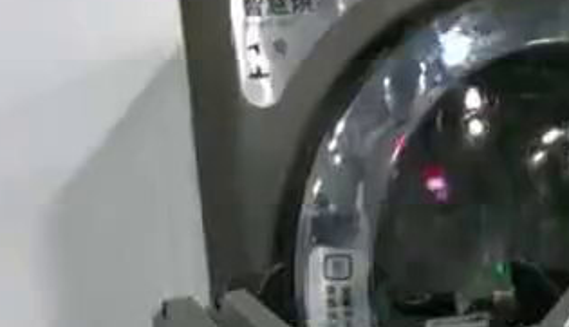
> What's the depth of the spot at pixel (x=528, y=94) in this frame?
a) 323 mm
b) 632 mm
b
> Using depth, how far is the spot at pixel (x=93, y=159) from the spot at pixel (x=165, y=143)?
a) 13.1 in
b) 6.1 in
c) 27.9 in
b
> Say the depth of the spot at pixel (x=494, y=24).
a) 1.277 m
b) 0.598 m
b
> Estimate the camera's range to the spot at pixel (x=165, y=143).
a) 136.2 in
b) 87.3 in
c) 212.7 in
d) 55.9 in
d
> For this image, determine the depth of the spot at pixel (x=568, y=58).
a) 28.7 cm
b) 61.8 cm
b
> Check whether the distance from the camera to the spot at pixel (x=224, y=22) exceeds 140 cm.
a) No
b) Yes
a
